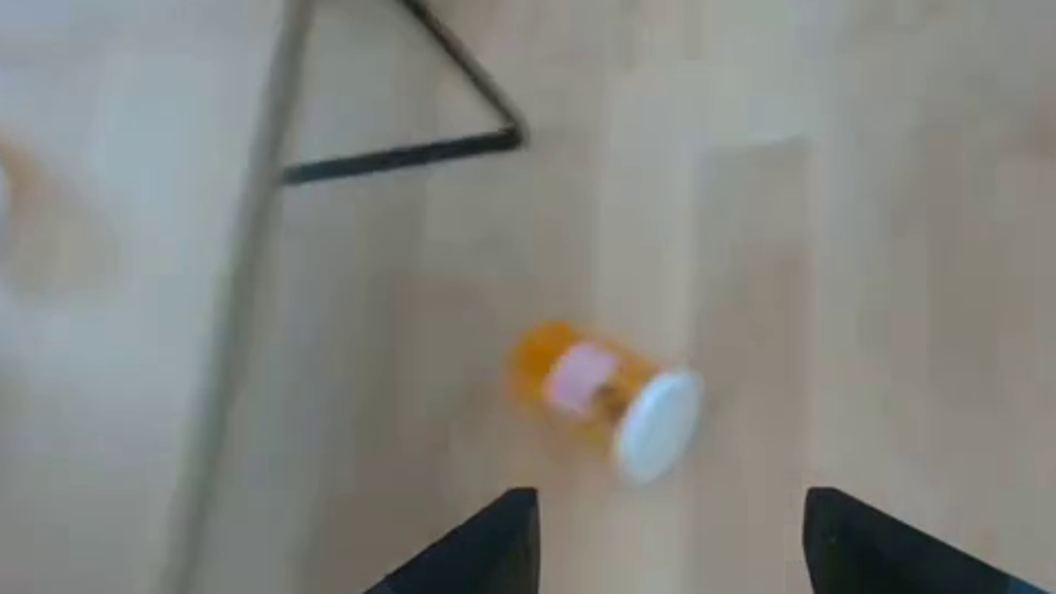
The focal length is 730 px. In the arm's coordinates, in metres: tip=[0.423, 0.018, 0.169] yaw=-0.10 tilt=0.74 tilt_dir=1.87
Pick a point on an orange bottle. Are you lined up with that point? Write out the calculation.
Orange bottle: at (628, 400)
Where the gripper would land if lowered vertically: (797, 590)
Offset right in the picture ~ -0.050 m
Offset up in the picture ~ 0.064 m
Picture right, in the arm's axes = (cos(yaw), sin(yaw)) = (cos(-0.10), sin(-0.10)) = (0.995, -0.100)
Picture up, in the arm's axes = (-sin(yaw), cos(yaw)) = (0.100, 0.995)
Move = offset right * picture right + offset up * picture up = -0.050 * (0.995, -0.100) + 0.064 * (0.100, 0.995) = (-0.043, 0.069) m
New position = tip + move = (0.423, 0.018) + (-0.043, 0.069) = (0.380, 0.087) m
Distance to move = sqrt((-0.043)**2 + 0.069**2) = 0.081 m
Lined up (within 0.02 m)? 0.081 >= 0.02, so no
